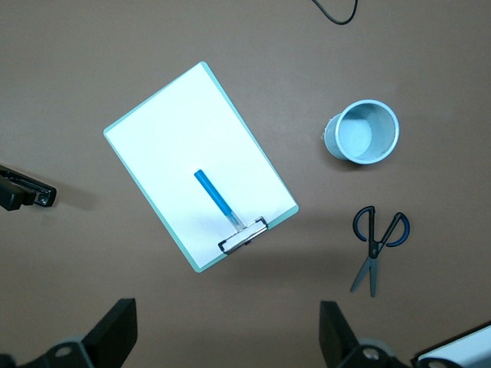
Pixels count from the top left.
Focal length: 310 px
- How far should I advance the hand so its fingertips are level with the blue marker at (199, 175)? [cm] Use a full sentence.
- Along the gripper's pointing direction, the blue marker lies ahead of the fingertips by 38.8 cm.
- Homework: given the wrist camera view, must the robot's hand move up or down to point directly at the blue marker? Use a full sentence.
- To line up on the blue marker, the camera view shows the gripper should go up.
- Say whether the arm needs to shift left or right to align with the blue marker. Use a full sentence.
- The blue marker is positioned to the gripper's left.
